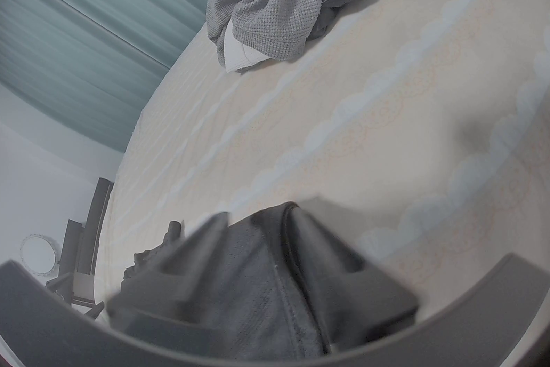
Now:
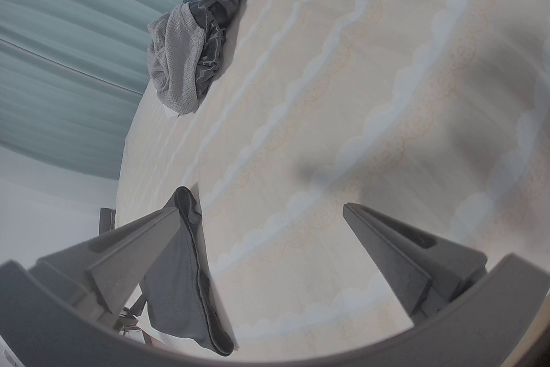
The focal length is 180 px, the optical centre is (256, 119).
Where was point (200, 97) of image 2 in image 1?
[315, 35]
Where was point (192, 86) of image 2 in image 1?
[315, 7]
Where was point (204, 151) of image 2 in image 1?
[350, 124]
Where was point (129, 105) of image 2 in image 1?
[153, 77]
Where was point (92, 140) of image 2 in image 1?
[107, 106]
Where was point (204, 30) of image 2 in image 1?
out of view
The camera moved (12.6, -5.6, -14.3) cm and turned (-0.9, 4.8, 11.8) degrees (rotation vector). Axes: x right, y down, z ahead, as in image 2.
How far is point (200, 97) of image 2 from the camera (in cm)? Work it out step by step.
In image 1: (315, 35)
Lens distortion: too large to triangulate
Depth: about 31.3 cm
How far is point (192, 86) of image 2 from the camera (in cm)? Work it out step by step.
In image 1: (315, 7)
Lens distortion: too large to triangulate
Depth: about 28.7 cm
